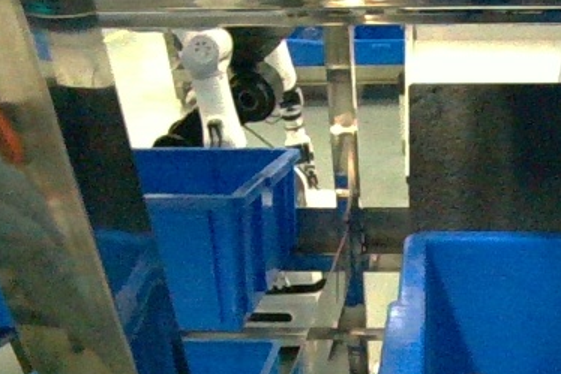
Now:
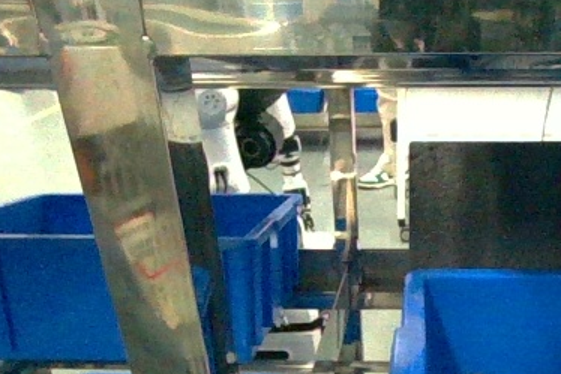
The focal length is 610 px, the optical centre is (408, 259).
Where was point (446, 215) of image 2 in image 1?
[451, 169]
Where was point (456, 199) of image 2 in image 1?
[464, 150]
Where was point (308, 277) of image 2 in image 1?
[307, 237]
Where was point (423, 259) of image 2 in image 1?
[426, 220]
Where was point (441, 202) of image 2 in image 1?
[446, 153]
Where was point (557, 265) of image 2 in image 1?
out of view
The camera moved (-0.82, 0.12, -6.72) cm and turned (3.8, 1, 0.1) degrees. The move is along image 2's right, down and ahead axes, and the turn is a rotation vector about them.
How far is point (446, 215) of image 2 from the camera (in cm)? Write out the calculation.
Match in image 1: (451, 169)
Lens distortion: small
Without the rotation = (451, 169) rotated by (-3.8, -1, -0.1) degrees = (440, 210)
Disparity in x = 440 - 446 = -6 px, too small to triangulate
Depth ≈ 52.0 cm
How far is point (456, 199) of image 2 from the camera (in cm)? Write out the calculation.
Match in image 1: (464, 150)
Lens distortion: small
Without the rotation = (464, 150) rotated by (-3.8, -1, -0.1) degrees = (453, 191)
Disparity in y = 191 - 199 = -8 px, too small to triangulate
Depth ≈ 51.6 cm
